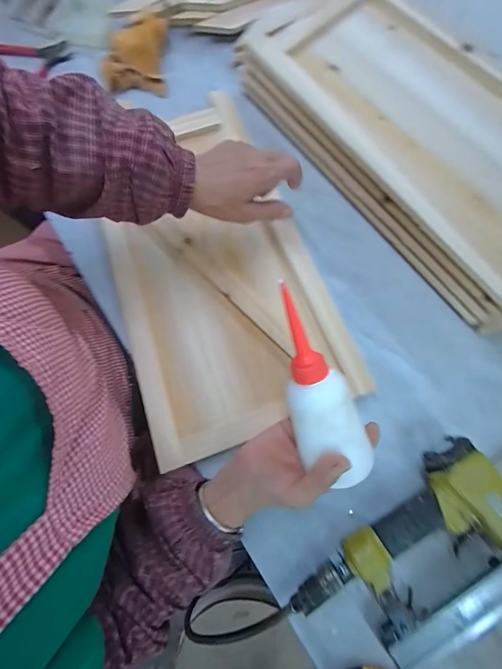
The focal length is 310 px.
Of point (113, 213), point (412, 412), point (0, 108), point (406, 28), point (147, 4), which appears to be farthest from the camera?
point (147, 4)

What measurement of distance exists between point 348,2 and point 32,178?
46.3cm

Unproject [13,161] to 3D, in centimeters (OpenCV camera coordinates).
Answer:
(-17.1, -12.5, 22.7)

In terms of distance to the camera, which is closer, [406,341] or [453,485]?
[453,485]

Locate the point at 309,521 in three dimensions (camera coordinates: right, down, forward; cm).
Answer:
(6.6, 21.0, 35.3)

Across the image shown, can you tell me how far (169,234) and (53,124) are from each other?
0.570 feet

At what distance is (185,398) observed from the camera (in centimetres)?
36.7

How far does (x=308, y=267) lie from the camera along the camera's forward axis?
0.401 m

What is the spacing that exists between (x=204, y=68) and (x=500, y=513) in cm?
67.5

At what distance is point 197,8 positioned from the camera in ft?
1.489

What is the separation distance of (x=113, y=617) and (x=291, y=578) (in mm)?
174

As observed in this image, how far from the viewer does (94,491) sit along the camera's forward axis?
0.777ft

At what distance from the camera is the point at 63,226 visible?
1.362 ft

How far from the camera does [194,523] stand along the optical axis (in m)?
0.289

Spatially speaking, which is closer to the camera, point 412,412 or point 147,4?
point 412,412

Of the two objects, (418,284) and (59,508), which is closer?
(59,508)

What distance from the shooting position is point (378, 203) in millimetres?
385

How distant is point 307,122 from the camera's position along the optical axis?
395 mm

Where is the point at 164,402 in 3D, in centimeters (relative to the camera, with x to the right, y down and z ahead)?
(-10.0, 8.0, 36.6)

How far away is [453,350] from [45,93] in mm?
472

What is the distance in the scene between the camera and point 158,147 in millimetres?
254

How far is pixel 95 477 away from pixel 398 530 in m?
0.291

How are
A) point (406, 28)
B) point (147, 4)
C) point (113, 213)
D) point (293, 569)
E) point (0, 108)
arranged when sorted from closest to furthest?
point (0, 108) → point (113, 213) → point (293, 569) → point (406, 28) → point (147, 4)
